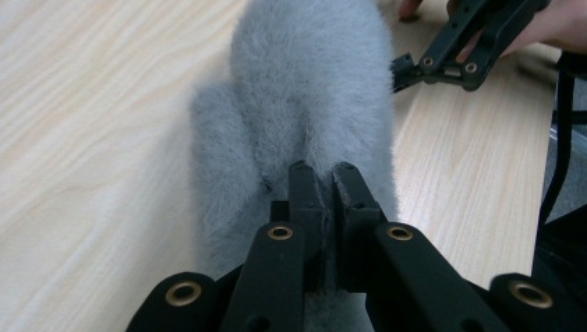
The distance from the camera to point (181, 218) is 156 mm.
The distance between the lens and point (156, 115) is 174 mm.
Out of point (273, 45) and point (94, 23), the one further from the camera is point (94, 23).
